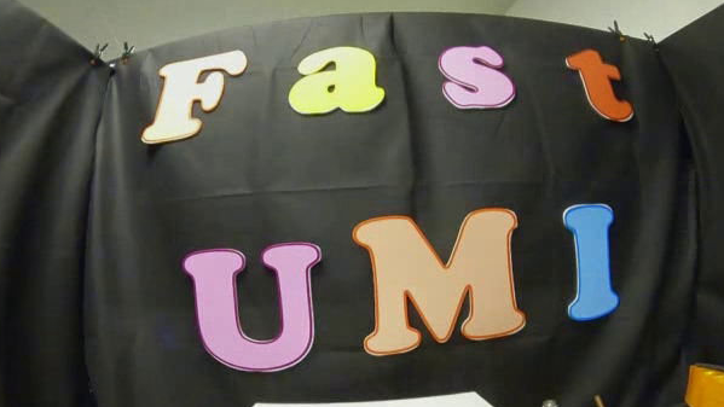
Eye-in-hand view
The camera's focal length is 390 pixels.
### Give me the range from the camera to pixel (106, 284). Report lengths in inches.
~29.0 inches

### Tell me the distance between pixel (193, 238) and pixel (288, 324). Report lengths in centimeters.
~30.2 centimeters

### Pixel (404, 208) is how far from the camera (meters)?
~0.814 meters

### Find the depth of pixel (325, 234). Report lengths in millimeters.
~794 millimeters

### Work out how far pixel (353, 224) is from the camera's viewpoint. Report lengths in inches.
~31.5 inches

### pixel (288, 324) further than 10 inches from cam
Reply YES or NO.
YES

